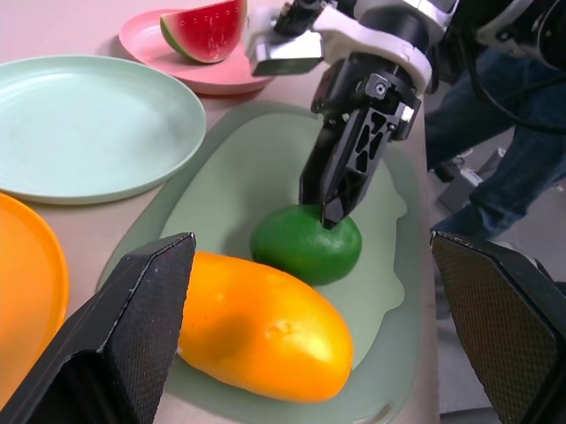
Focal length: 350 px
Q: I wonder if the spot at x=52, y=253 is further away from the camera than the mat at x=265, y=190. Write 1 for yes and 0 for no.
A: 0
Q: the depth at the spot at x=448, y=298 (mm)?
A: approximately 96 millimeters
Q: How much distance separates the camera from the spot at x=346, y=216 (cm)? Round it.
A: approximately 19 centimeters
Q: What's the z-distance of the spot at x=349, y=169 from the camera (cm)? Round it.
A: approximately 18 centimeters
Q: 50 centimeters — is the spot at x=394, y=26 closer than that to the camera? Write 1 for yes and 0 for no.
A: 1
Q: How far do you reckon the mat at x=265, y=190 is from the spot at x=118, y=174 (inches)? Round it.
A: approximately 4 inches
